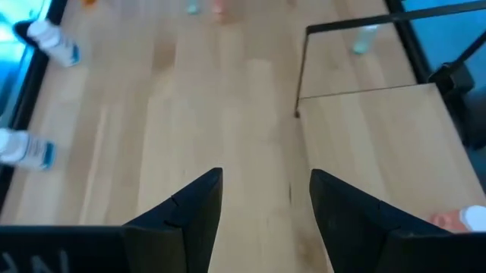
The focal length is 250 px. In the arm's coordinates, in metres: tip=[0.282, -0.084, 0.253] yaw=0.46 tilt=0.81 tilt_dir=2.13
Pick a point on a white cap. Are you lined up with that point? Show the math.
White cap: at (473, 214)
Going straight down, the gripper lands at: (272, 233)
Gap right in the image ≈ 0.191 m
Gap up in the image ≈ 0.006 m
Image right, in the arm's axes = (cos(yaw), sin(yaw)) = (cos(0.46), sin(0.46)) = (0.896, 0.444)
Image up, in the arm's axes = (-sin(yaw), cos(yaw)) = (-0.444, 0.896)
Move = gap right · image right + gap up · image up = 0.191 · (0.896, 0.444) + 0.006 · (-0.444, 0.896) = (0.168, 0.090) m
Goal = tip + move = (0.282, -0.084) + (0.168, 0.090) = (0.450, 0.006) m
Distance to move = √(0.168² + 0.090²) = 0.191 m
Lined up (within 0.02 m)? 0.191 ≥ 0.02, so no
